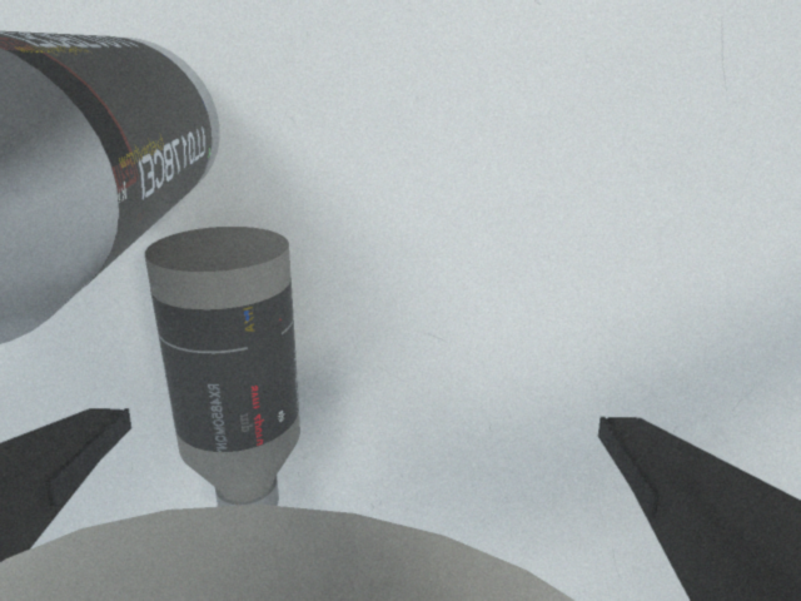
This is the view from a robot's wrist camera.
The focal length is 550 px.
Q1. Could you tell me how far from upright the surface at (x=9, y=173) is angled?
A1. 27 deg.

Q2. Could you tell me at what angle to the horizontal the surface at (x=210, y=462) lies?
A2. 16 deg.

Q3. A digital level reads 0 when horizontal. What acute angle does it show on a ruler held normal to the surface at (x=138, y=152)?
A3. 0 deg.

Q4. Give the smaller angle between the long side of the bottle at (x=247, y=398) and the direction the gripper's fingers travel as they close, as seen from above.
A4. 89 deg.

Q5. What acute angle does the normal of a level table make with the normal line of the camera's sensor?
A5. 25 deg.

